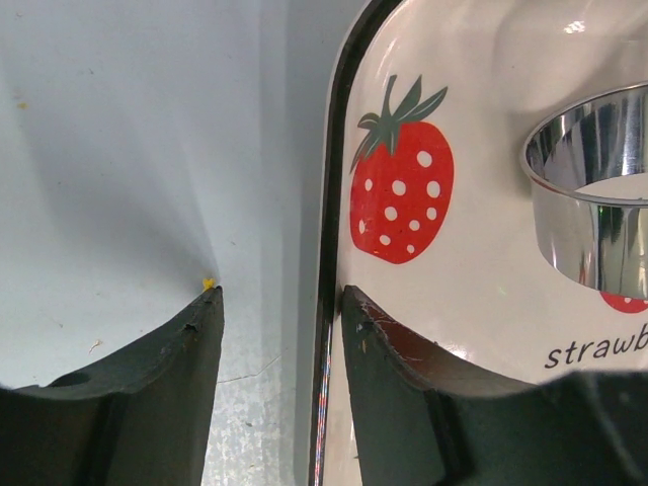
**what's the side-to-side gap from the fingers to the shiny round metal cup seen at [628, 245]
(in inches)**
4.0 inches right

